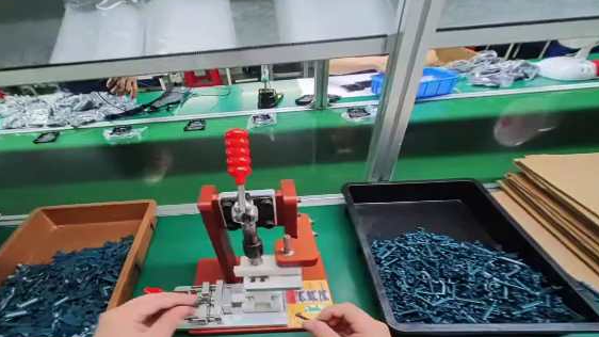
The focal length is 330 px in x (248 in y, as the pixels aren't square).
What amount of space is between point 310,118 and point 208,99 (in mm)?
502

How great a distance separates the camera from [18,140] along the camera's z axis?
3.640ft

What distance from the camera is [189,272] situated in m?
0.519

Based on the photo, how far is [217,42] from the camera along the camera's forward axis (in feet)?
1.775

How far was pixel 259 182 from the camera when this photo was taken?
1222 mm

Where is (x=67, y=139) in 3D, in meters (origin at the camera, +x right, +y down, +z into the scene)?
(-0.813, -0.138, 1.126)

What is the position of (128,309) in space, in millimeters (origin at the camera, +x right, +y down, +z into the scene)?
(-175, 190, 293)

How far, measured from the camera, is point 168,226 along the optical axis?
63.5 centimetres

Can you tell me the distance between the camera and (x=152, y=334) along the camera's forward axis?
11.05 inches

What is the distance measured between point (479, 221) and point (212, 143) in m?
0.866

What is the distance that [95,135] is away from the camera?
1.163m

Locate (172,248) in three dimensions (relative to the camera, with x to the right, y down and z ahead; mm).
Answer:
(-235, 196, 572)

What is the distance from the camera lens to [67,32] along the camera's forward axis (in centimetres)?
53.8

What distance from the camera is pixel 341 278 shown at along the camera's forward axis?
0.530 metres
